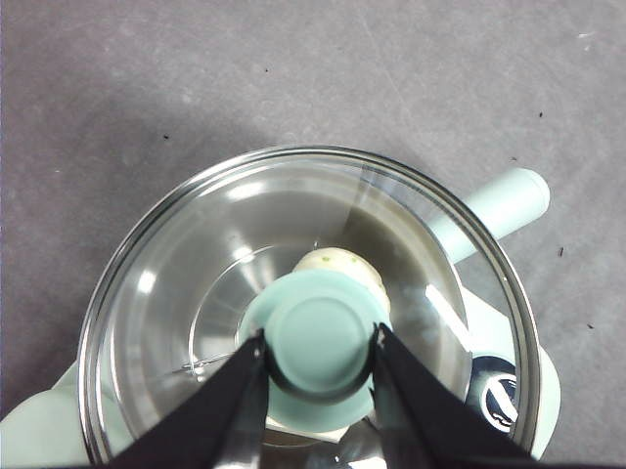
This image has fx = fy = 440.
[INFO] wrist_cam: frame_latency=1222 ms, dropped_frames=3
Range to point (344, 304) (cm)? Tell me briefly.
Point (344, 304) sits 11.3 centimeters from the camera.
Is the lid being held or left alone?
The lid's knob appears to be held between the dark gripper fingers.
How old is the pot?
I can't tell the pot's age from a photo.
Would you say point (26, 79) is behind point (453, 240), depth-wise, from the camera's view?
Yes.
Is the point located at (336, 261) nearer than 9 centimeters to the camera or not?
No.
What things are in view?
I see a pot with a pale green handle, a glass lid with a pale green knob, something pale inside the pot, dark gripper fingers and a grey speckled surface.
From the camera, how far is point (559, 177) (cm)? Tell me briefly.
The camera depth at point (559, 177) is 38.4 centimeters.
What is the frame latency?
The frame latency is 1222 ms.
